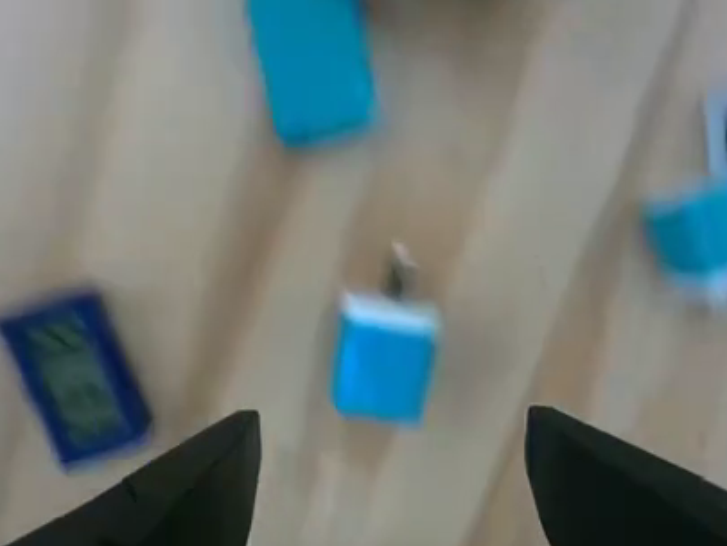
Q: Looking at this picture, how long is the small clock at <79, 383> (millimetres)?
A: I'd say 59 millimetres.
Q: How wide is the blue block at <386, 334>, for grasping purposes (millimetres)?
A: Around 32 millimetres across.
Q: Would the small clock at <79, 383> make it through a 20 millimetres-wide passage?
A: Nope.
